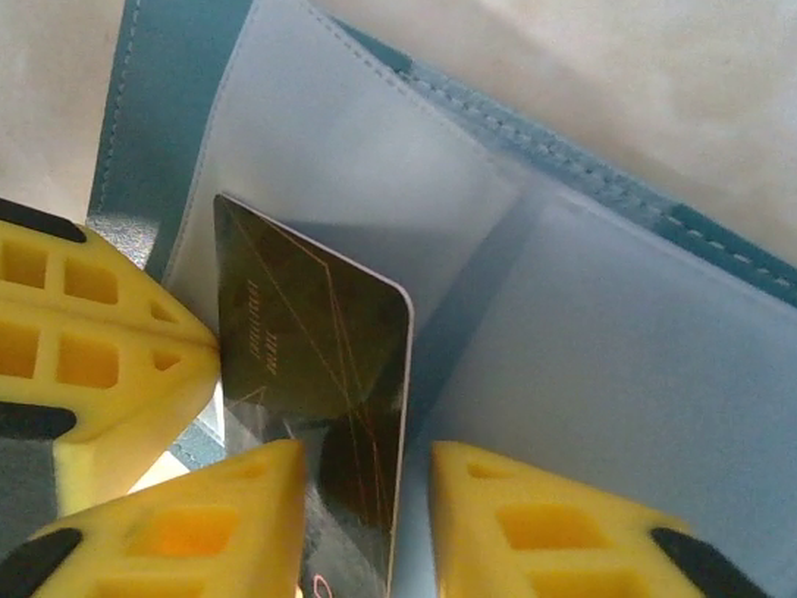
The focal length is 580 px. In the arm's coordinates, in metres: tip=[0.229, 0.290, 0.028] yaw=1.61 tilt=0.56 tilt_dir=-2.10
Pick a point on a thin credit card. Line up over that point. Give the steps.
Thin credit card: pixel (316, 329)
Where the gripper would land: (368, 470)
Error right in the image ≈ -0.010 m
Error up in the image ≈ 0.021 m
Image right, in the arm's axes = (cos(yaw), sin(yaw)) = (cos(1.61), sin(1.61)) = (-0.039, 0.999)
Image up, in the arm's axes = (-sin(yaw), cos(yaw)) = (-0.999, -0.039)
Move = error right × image right + error up × image up = -0.010 × (-0.039, 0.999) + 0.021 × (-0.999, -0.039) = (-0.021, -0.011) m
New position = tip + move = (0.229, 0.290) + (-0.021, -0.011) = (0.208, 0.279) m
Length of the move = √((-0.021)² + (-0.011)²) = 0.024 m
Lined up before moving (within 0.02 m)? 0.024 ≥ 0.02, so no
